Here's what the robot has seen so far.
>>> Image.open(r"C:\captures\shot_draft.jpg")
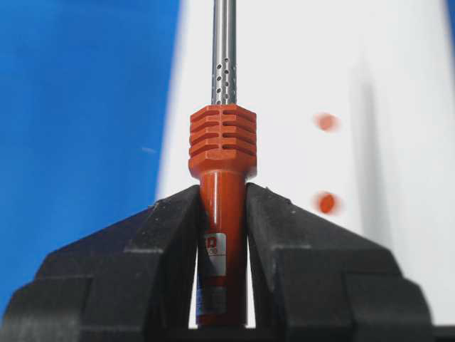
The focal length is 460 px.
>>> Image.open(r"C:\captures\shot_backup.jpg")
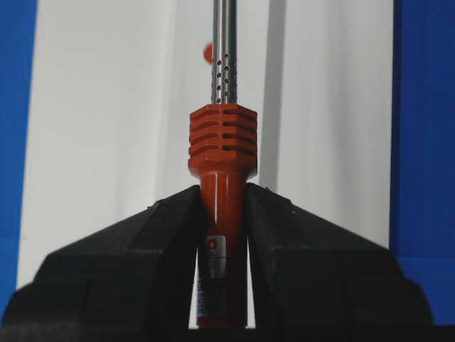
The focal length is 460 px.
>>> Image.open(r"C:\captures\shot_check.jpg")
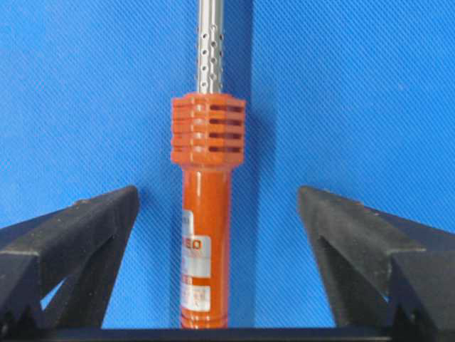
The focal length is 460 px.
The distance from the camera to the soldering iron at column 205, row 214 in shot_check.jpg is 0.137m.
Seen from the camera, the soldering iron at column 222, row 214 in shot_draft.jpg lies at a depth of 0.147m.
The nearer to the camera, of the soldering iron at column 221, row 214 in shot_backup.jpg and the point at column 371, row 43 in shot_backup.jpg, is the soldering iron at column 221, row 214 in shot_backup.jpg.
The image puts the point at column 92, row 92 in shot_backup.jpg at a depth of 0.296m.
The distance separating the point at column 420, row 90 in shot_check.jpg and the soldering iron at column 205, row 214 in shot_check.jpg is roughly 0.089m.
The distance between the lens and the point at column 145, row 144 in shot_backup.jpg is 0.293m.
